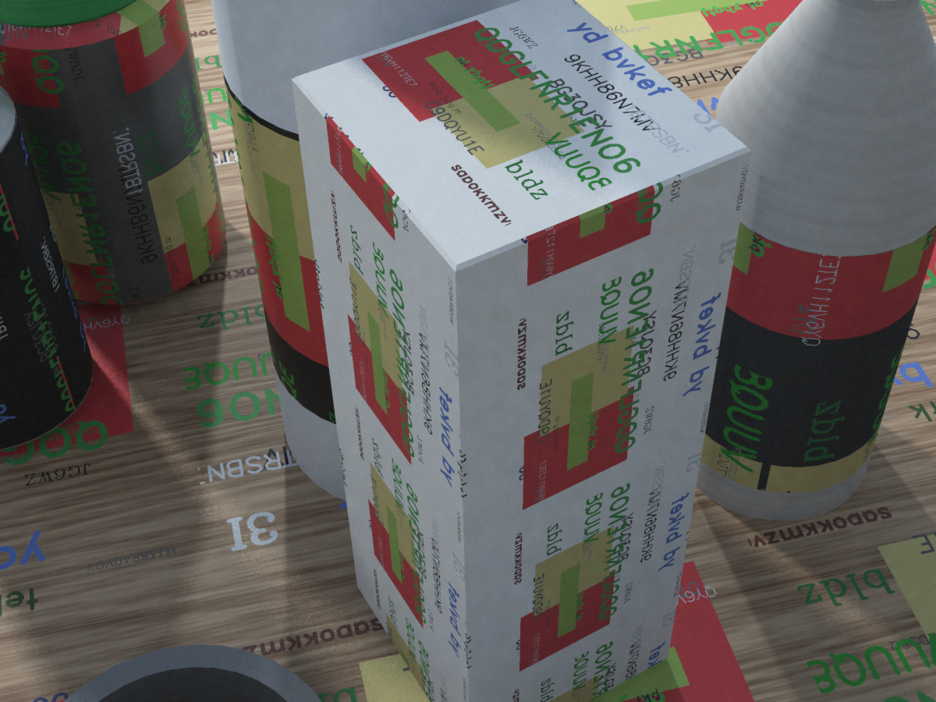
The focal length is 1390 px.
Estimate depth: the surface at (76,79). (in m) 0.46
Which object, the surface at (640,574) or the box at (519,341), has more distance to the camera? surface at (640,574)
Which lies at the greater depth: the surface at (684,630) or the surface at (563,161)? surface at (684,630)
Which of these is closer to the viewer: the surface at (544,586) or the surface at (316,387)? surface at (544,586)
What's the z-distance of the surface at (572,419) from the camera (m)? 0.31
